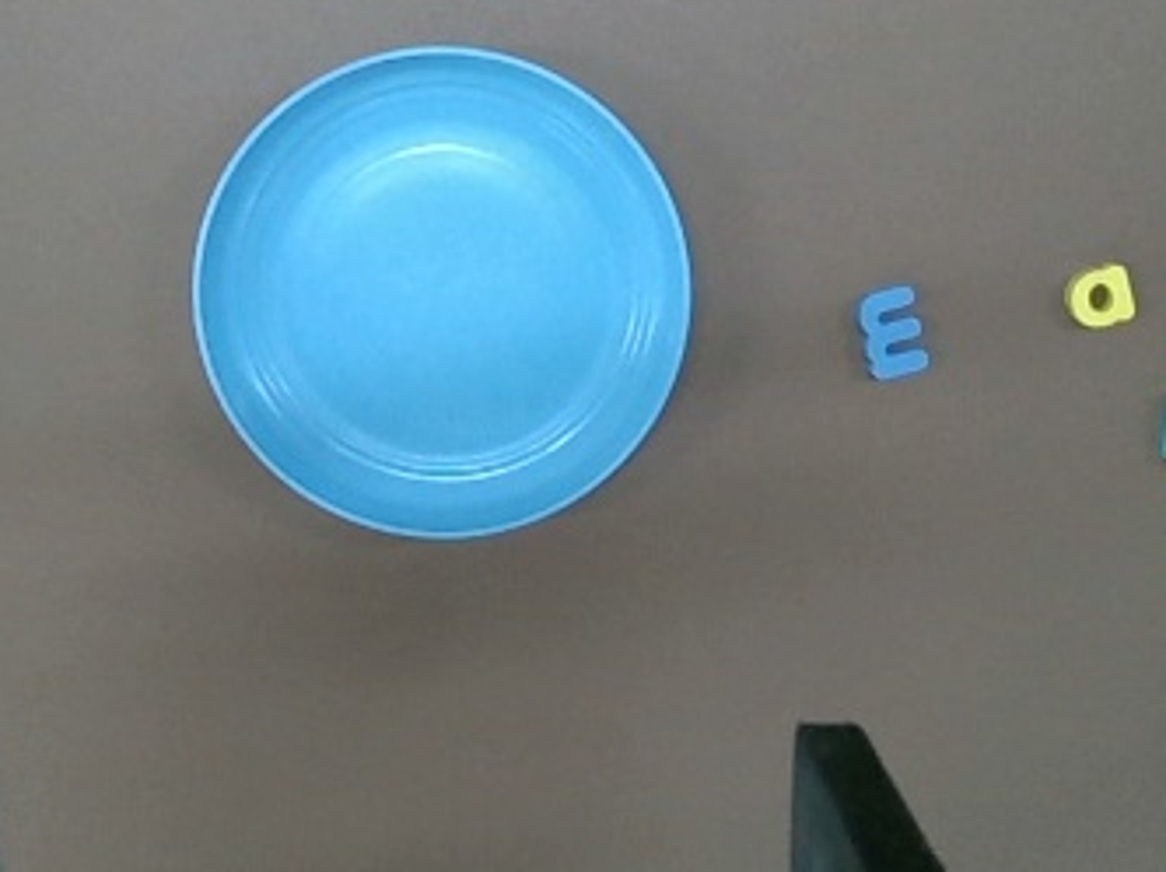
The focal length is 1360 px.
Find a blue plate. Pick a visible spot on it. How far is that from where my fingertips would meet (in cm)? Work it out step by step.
Where the fingertips would meet: pixel (398, 755), depth ≈ 16.4 cm
Blue plate: pixel (446, 260), depth ≈ 55.6 cm
Forward = object depth - fingertip depth = 55.6 - 16.4 = 39.2 cm
Right of the fingertips ≈ -0.5 cm
Down from the fingertips ≈ -5.5 cm
Distance = √(forward² + right² + down²) = √(39.2² + (-0.5)² + (-5.5)²) = 39.6 cm
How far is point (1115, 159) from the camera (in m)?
0.560
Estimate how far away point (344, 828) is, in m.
0.587
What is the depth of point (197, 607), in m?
0.577
